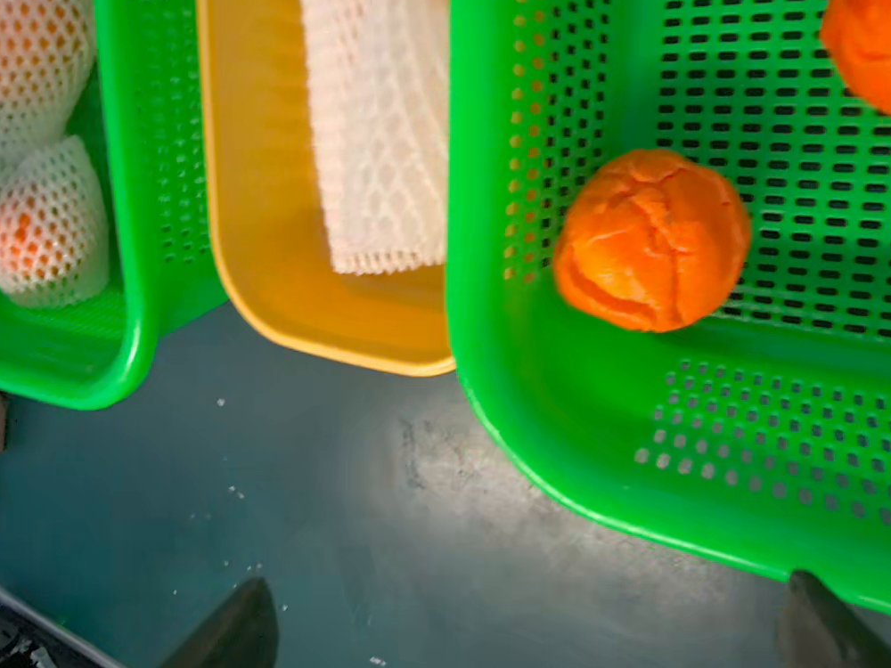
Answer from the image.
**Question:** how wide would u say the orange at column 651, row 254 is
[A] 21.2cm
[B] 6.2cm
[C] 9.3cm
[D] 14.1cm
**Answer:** [B] 6.2cm

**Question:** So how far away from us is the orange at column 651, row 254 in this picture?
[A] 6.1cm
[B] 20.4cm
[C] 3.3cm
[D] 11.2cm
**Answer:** [B] 20.4cm

